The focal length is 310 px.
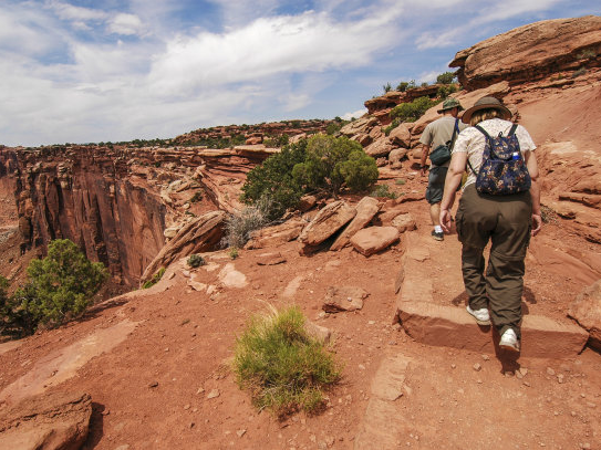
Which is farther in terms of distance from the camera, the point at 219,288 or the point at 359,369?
the point at 219,288

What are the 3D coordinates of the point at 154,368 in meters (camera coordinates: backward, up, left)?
(-4.31, -2.02, 2.06)

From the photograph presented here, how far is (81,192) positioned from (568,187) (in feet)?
137

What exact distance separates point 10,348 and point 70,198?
3716 cm

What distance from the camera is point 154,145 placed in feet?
134

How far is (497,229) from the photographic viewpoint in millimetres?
2754

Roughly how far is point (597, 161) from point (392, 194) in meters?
4.67

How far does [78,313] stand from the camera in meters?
8.25

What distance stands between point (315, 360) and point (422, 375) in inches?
39.6

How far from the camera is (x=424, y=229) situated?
241 inches

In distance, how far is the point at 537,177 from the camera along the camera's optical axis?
2.91 metres

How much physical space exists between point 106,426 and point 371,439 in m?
2.79

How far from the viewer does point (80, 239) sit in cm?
3663

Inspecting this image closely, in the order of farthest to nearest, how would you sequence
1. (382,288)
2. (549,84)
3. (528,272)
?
1. (549,84)
2. (382,288)
3. (528,272)

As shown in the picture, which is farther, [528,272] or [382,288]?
[382,288]

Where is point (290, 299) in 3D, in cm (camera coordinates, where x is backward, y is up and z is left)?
(-558, -133, 18)

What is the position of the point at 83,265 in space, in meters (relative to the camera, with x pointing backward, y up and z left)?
(-9.31, -1.25, 6.65)

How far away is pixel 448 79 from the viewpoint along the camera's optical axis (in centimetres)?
2974

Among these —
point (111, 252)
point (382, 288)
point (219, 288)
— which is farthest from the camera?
point (111, 252)

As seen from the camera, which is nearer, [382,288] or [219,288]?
[382,288]

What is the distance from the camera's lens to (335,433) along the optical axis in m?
2.58

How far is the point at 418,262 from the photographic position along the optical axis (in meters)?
4.55

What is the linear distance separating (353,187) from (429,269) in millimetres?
6686
